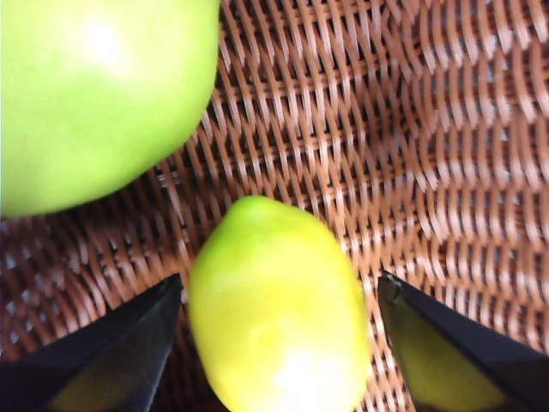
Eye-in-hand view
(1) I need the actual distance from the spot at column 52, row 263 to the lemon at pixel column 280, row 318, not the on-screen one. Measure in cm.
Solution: 9.3 cm.
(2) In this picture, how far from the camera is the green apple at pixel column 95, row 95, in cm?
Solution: 7.7 cm.
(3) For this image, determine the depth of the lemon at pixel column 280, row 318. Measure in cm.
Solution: 10.9 cm.
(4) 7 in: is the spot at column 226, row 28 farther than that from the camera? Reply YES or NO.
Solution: NO.
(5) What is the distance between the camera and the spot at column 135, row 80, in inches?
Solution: 3.1 in.
